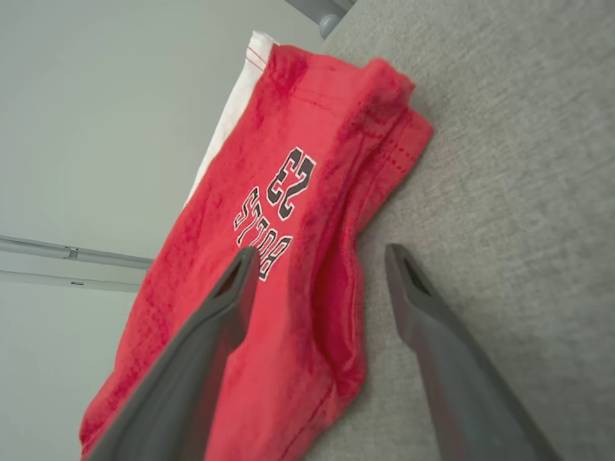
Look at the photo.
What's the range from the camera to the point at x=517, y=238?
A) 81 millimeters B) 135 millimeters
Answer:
A) 81 millimeters
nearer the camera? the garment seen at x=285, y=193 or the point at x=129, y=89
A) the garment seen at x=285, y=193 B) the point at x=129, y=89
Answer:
A) the garment seen at x=285, y=193
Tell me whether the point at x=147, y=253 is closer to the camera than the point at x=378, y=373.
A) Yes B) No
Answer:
B) No
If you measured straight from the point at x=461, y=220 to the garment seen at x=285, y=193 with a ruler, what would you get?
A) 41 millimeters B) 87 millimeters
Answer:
B) 87 millimeters
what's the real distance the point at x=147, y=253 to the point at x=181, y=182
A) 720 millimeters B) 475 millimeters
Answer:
B) 475 millimeters
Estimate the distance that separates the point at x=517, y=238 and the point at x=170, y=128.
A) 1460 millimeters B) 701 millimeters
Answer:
B) 701 millimeters
